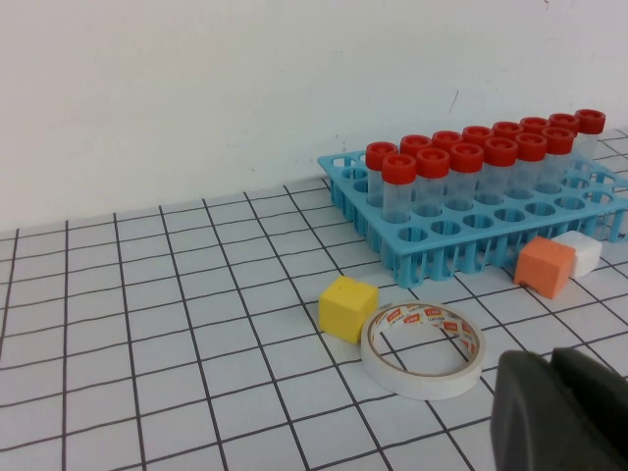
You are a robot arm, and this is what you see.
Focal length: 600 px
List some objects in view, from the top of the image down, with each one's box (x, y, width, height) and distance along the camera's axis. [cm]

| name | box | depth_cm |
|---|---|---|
| blue test tube rack | [318, 151, 310, 137] | 59.3 |
| white cube | [552, 231, 50, 47] | 54.2 |
| orange cube | [514, 236, 62, 63] | 50.8 |
| yellow cube | [319, 276, 59, 67] | 45.7 |
| white tape roll | [361, 300, 124, 100] | 42.3 |

